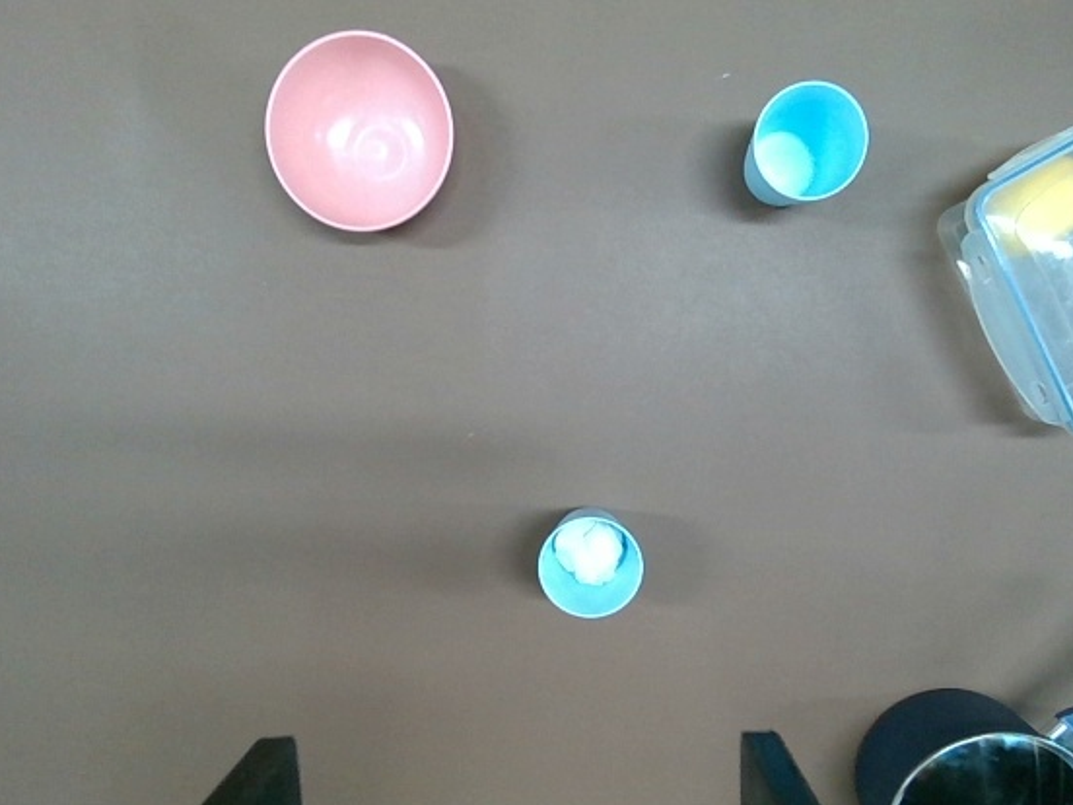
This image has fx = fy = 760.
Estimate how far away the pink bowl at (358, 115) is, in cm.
54.8
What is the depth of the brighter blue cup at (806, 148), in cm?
52.1
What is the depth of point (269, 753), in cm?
13.9
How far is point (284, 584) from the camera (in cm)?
64.2
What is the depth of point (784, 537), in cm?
62.7
